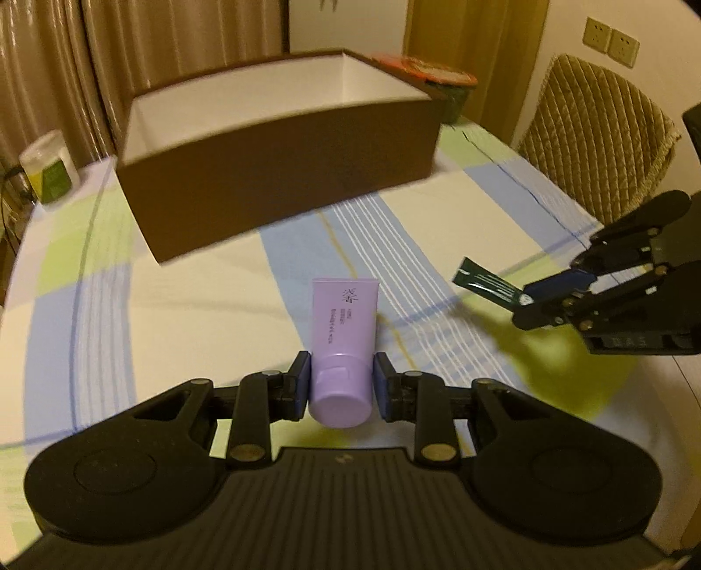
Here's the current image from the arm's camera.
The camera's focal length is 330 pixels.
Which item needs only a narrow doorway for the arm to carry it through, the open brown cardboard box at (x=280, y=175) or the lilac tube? The lilac tube
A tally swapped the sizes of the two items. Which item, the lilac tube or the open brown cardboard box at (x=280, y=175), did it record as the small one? The open brown cardboard box
